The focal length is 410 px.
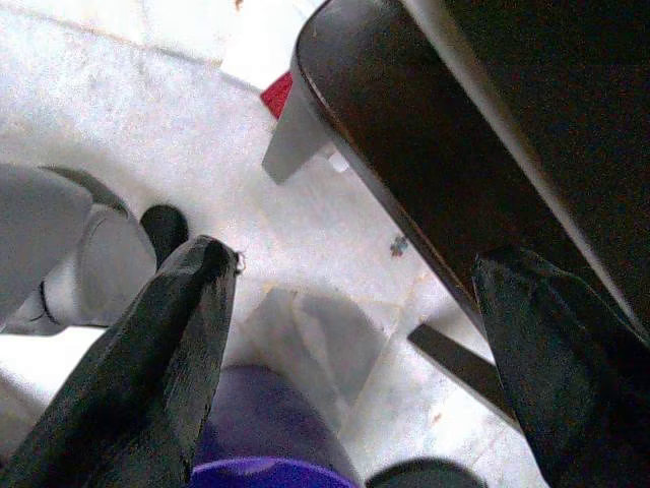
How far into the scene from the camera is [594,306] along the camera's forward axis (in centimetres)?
7.0

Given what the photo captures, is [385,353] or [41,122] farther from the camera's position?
[385,353]

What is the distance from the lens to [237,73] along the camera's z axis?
0.582 meters

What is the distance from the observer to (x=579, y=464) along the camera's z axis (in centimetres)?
6.6

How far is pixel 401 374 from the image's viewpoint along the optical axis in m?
0.673

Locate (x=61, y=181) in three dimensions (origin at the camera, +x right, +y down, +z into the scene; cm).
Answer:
(-14.3, -3.3, 22.6)

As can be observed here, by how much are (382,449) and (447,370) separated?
0.779 ft

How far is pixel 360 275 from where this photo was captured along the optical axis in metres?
0.645

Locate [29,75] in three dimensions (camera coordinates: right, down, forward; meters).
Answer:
(-0.388, -0.220, 0.549)

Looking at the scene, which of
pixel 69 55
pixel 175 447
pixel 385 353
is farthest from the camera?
pixel 385 353

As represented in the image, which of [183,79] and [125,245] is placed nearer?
[125,245]

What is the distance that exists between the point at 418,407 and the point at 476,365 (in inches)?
8.56

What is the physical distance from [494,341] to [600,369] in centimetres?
3.5

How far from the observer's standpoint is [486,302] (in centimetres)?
9.6

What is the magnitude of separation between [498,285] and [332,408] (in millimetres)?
620

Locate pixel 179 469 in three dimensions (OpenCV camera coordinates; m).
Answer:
(-0.024, 0.038, 0.070)

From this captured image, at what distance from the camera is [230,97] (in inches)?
23.14

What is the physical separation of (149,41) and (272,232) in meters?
0.311

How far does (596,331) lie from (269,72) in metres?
0.596

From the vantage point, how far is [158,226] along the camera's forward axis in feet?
1.852

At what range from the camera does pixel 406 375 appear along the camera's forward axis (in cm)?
67.5

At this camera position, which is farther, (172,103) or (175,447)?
(172,103)

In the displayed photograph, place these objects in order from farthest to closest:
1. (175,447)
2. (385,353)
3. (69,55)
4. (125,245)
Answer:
(385,353) > (69,55) > (125,245) > (175,447)
